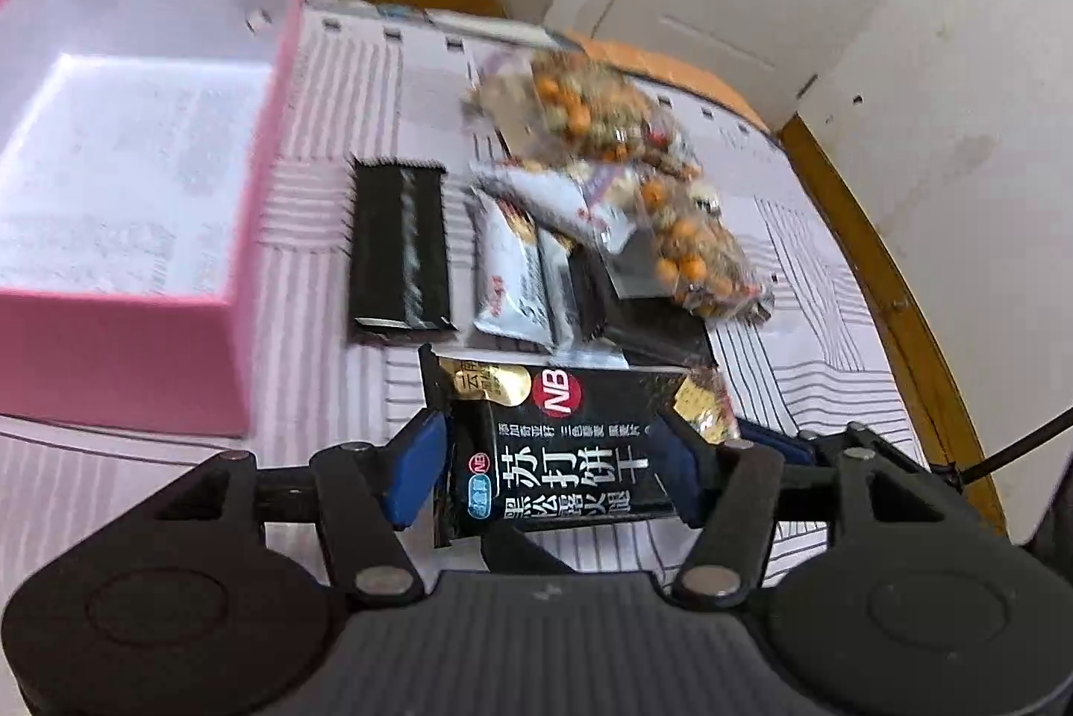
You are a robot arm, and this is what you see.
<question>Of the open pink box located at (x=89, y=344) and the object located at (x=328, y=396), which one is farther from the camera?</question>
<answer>The object located at (x=328, y=396) is deeper.</answer>
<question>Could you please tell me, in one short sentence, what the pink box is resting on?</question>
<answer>The pink box is resting on a white surface patterned with dark lines.</answer>
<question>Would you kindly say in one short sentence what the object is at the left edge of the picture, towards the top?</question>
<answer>It is an open pink box with a white interior.</answer>
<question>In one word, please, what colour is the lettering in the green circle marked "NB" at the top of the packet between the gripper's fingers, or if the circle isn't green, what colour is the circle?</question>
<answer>Red</answer>
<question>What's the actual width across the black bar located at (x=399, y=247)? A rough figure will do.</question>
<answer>It's about 5 centimetres across.</answer>
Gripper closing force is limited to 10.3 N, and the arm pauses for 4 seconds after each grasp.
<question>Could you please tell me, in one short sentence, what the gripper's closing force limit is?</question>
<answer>The gripper's closing force is limited to 10.3 N.</answer>
